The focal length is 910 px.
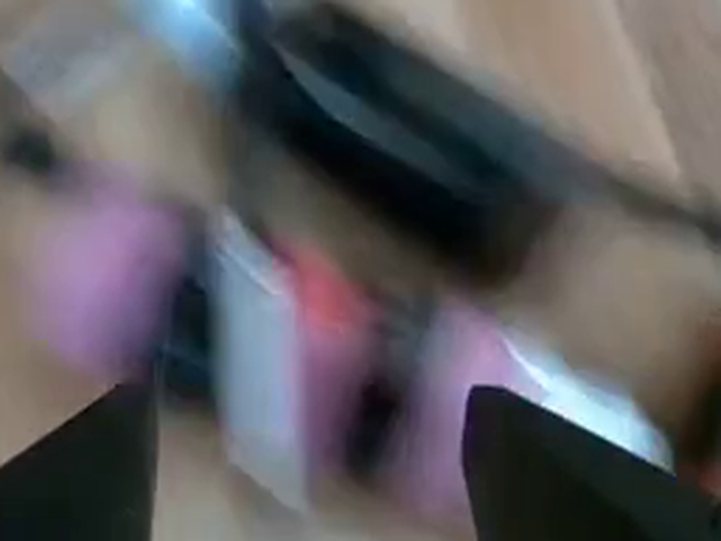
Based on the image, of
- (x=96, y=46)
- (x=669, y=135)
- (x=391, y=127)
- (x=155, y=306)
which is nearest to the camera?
(x=155, y=306)

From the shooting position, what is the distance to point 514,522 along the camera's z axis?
0.308 ft

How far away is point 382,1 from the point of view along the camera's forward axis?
0.746 feet

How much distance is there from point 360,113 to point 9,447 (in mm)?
89

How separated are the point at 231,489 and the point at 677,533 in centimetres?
10.1

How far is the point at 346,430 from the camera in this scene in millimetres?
144

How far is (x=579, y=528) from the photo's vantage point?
0.08 meters

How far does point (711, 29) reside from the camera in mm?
247

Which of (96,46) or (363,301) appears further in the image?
(96,46)

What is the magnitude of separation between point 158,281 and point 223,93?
0.196 feet

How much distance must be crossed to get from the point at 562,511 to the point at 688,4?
0.20 m

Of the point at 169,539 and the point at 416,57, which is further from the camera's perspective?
the point at 416,57

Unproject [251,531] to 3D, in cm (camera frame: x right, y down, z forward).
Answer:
(-2.0, 4.5, 15.8)

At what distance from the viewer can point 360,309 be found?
0.482 feet

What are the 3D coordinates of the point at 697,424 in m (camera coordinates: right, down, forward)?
(0.056, 0.026, 0.165)

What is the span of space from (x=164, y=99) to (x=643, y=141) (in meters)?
0.11

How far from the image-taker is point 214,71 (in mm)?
182

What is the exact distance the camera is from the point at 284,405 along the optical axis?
0.14m

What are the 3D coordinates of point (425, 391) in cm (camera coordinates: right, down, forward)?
(0.9, 1.9, 14.4)

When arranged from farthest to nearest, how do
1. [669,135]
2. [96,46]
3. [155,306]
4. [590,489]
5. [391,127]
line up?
[669,135], [96,46], [391,127], [155,306], [590,489]

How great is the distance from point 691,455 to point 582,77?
0.10 m

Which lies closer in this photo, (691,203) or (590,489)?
(590,489)

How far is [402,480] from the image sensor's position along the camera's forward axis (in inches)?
5.75
